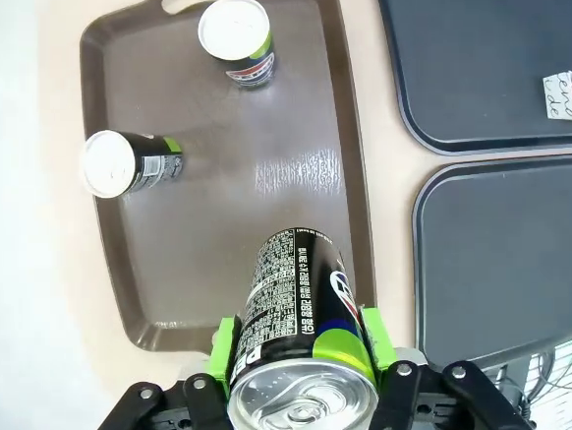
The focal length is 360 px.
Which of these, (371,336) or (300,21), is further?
(300,21)

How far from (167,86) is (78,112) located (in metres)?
0.119

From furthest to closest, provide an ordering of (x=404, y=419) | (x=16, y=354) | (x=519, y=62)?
(x=16, y=354)
(x=519, y=62)
(x=404, y=419)

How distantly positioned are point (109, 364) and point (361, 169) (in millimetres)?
405

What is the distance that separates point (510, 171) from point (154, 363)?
497mm

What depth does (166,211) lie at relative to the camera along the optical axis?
374 millimetres

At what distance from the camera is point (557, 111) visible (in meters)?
0.325

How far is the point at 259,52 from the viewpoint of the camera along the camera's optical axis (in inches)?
9.57

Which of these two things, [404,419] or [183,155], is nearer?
[404,419]

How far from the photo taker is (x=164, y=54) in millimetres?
346

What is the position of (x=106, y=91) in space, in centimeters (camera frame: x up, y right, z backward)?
(14.2, -20.3, -35.4)

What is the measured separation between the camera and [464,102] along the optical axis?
1.145 feet

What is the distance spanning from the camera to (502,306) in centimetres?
38.6

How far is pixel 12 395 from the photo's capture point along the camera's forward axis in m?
0.441

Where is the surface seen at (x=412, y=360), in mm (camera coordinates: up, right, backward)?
(-47, 41, -105)

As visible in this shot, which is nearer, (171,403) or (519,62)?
(171,403)

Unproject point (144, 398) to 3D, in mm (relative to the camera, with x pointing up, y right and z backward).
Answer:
(-57, -45, -96)

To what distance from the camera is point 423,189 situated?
35.9 centimetres

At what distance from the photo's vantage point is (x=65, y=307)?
401mm

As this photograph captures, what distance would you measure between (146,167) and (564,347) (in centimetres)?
83.8

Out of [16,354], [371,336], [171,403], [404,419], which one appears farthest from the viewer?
[16,354]

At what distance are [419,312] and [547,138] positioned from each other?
0.272 metres

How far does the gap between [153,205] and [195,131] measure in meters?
0.092
